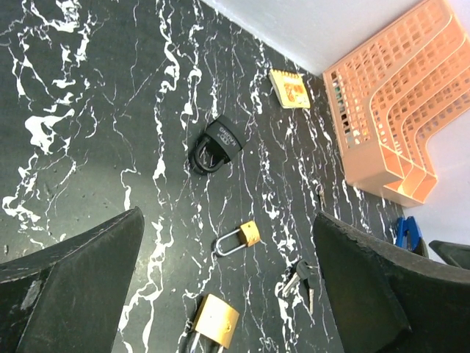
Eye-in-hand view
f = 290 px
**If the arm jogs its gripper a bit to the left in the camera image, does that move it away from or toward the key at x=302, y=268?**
away from

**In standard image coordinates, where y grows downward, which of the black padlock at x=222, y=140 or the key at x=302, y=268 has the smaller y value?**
the black padlock

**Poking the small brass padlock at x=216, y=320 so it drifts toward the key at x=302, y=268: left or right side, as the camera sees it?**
left

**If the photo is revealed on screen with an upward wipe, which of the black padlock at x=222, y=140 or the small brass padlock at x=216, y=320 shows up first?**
the small brass padlock

